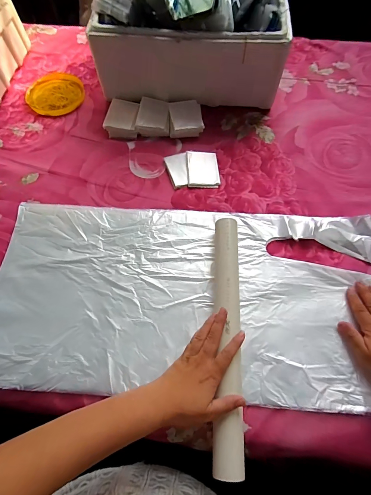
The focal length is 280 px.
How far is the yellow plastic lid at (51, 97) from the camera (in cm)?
67.9
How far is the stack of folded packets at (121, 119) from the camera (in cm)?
63.0
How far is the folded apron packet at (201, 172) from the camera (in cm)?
57.6
